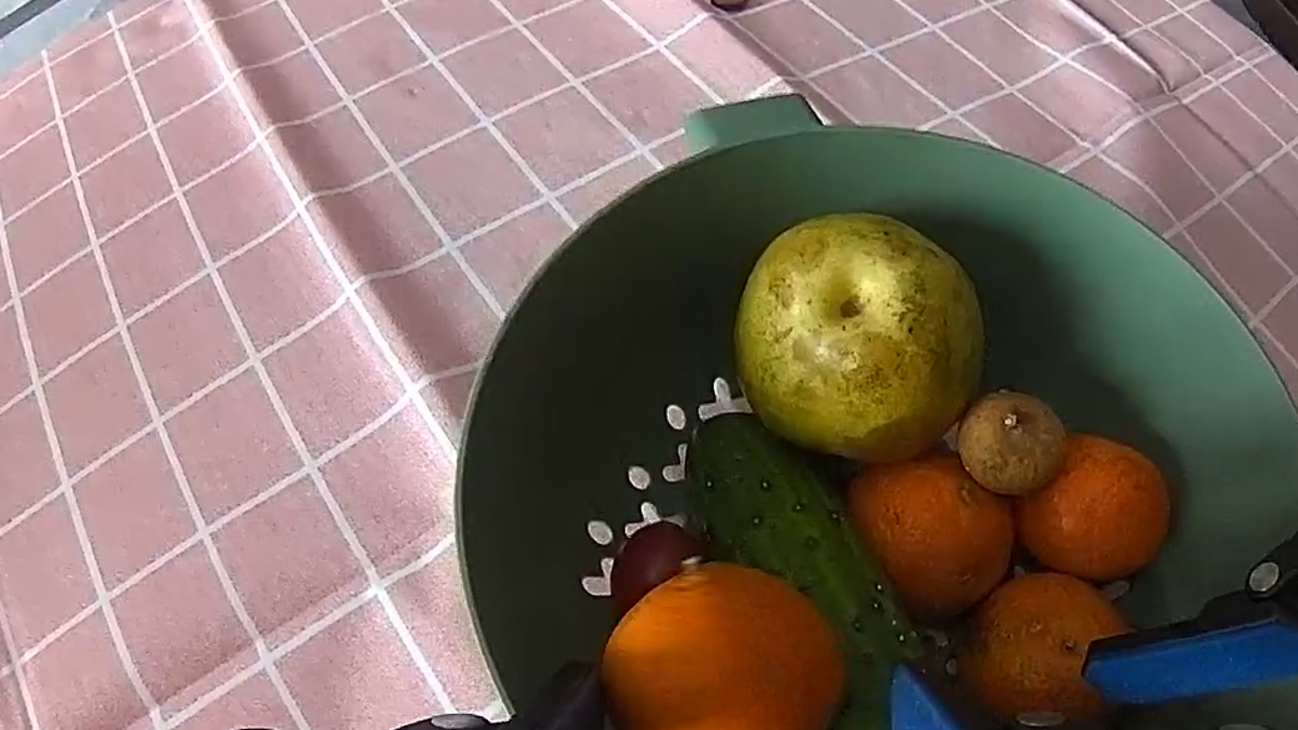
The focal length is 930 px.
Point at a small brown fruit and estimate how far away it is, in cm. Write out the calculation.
Pixel: (1011, 444)
Opposite edges: (983, 487), (1040, 401)
Apparent size = √((1040 - 983)² + (487 - 401)²) = 103 px
Actual size ≈ 2.6 cm
Distance from the camera = focal length × actual size / apparent size = 930 × 2.6 / 103 = 23.5 cm
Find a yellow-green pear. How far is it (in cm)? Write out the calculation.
Pixel: (859, 333)
Opposite edges: (739, 302), (982, 370)
Apparent size = √((982 - 739)² + (370 - 302)²) = 252 px
Actual size ≈ 6.0 cm
Distance from the camera = focal length × actual size / apparent size = 930 × 6.0 / 252 = 22.1 cm
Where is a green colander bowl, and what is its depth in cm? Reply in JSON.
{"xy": [1177, 276], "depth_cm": 22.0}
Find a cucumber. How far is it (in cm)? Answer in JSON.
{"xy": [805, 535], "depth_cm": 21.2}
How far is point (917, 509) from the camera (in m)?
0.228
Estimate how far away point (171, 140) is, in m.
0.306
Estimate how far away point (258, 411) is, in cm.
25.9
